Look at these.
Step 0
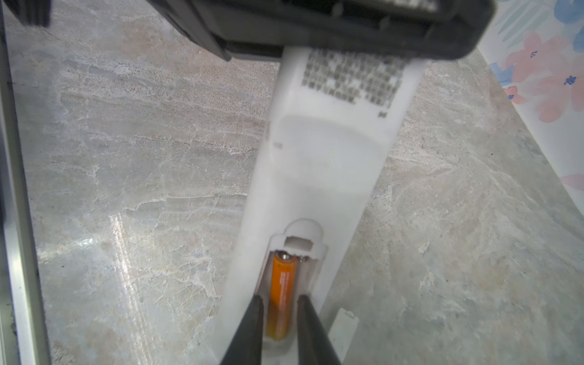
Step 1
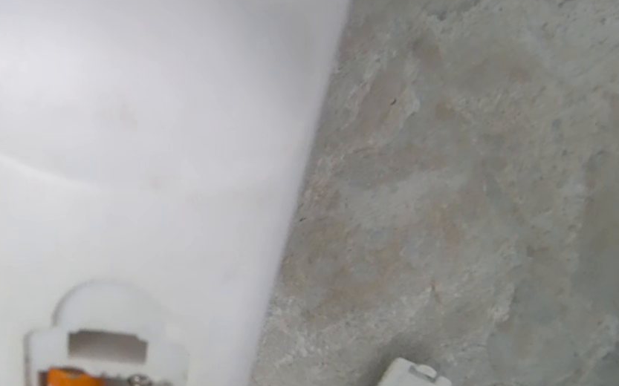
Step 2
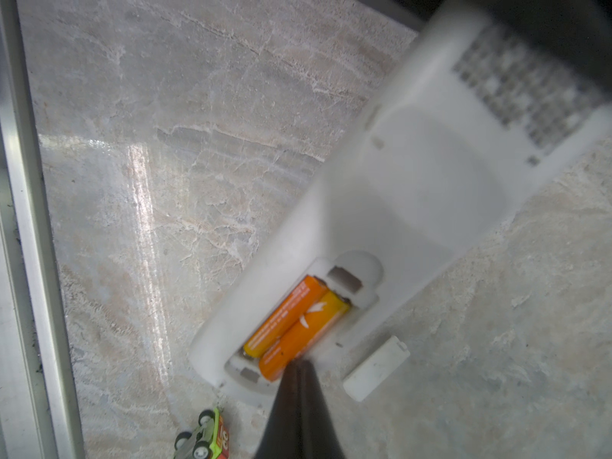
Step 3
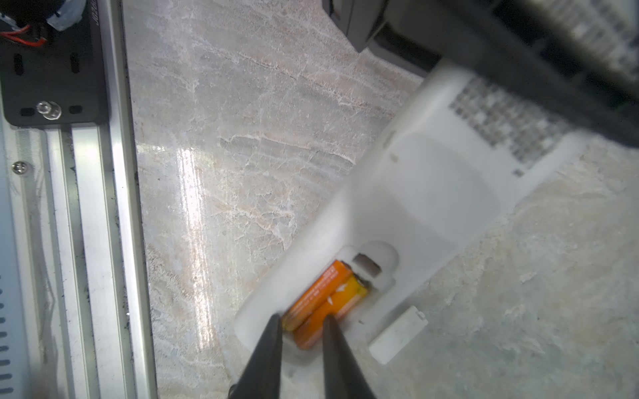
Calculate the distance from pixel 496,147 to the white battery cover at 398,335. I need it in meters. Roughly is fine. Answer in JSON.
{"answer_m": 0.21}
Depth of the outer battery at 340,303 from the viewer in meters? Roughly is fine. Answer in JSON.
{"answer_m": 0.09}
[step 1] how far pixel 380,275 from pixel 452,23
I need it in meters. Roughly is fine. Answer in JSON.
{"answer_m": 0.09}
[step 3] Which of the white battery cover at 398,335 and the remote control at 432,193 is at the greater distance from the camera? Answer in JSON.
{"answer": "white battery cover"}
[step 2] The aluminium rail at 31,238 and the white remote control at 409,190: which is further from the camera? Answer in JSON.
{"answer": "aluminium rail"}
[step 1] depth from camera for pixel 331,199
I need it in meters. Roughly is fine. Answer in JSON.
{"answer_m": 0.21}
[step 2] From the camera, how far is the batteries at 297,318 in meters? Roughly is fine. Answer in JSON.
{"answer_m": 0.09}
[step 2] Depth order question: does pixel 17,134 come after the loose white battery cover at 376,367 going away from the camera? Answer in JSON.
{"answer": false}
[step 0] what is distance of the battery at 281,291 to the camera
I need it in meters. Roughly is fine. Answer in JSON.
{"answer_m": 0.09}
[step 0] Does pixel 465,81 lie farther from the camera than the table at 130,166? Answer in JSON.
{"answer": true}
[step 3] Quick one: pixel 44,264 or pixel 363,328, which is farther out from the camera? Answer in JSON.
{"answer": "pixel 44,264"}
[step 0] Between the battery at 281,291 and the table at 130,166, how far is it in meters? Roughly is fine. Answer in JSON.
{"answer_m": 0.21}
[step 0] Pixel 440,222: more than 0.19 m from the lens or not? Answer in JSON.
{"answer": true}
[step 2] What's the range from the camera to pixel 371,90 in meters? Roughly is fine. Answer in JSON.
{"answer_m": 0.21}
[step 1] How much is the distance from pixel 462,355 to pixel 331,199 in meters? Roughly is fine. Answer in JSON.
{"answer_m": 0.08}
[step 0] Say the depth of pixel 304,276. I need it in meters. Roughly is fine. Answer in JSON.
{"answer_m": 0.09}
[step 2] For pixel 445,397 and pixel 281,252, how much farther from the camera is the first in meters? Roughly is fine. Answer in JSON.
{"answer_m": 0.17}
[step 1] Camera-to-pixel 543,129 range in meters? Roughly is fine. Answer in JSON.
{"answer_m": 0.23}
